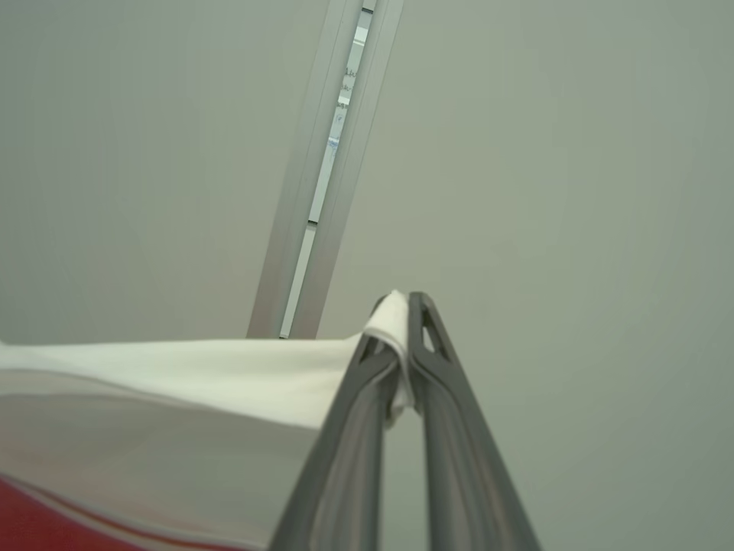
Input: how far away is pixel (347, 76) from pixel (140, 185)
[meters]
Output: 0.296
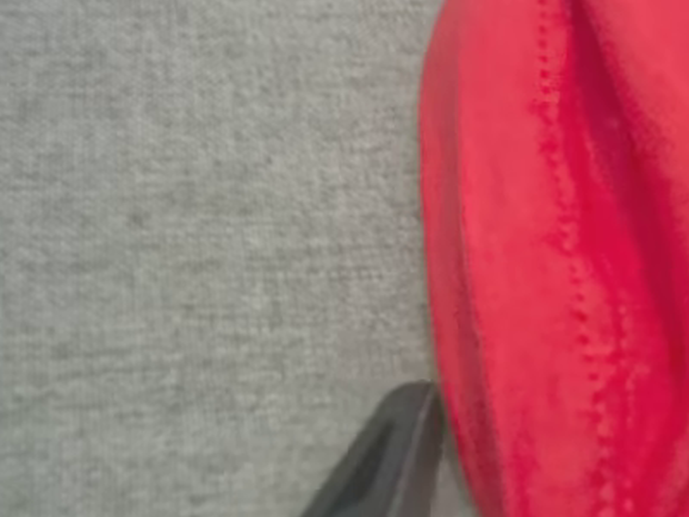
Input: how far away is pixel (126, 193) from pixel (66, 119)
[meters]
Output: 0.016
